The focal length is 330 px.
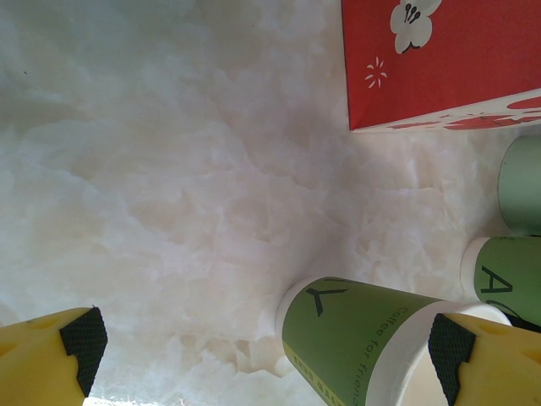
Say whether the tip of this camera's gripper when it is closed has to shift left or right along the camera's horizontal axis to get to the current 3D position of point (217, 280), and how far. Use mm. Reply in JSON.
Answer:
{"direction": "left", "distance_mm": 29}

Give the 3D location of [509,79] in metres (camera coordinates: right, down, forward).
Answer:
(0.109, -0.056, 0.146)

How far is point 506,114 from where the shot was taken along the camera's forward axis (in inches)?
7.85

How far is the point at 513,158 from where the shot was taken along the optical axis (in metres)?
0.325

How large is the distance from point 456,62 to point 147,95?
0.524 ft

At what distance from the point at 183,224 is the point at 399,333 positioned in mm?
122

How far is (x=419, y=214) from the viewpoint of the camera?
0.920 ft

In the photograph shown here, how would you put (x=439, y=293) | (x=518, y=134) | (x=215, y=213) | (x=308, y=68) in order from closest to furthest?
(x=215, y=213) → (x=308, y=68) → (x=439, y=293) → (x=518, y=134)

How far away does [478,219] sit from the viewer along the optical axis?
319mm

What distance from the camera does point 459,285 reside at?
31.1 centimetres

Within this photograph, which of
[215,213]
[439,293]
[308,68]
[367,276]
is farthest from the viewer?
[439,293]

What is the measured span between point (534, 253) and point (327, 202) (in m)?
0.171

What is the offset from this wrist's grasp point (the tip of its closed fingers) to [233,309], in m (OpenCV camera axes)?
(-0.020, 0.030, 0.113)

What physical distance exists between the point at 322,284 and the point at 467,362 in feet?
0.421

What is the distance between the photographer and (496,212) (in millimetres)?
333

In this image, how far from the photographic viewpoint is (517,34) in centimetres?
14.1

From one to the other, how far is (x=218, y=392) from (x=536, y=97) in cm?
23.1

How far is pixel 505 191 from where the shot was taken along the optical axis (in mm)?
327

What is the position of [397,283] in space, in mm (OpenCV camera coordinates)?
(109, 64, 272)

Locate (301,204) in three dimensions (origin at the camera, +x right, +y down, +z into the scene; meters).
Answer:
(0.025, -0.001, 0.225)

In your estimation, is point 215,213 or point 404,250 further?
point 404,250

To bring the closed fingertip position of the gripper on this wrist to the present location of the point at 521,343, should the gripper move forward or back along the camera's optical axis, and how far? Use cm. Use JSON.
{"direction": "back", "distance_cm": 2.2}

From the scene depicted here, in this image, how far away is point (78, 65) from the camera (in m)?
0.162

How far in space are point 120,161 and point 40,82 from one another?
5.0 centimetres

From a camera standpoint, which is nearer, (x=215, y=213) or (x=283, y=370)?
(x=215, y=213)

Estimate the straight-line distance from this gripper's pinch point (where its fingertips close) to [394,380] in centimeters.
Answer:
6.4

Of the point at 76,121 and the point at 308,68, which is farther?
the point at 308,68
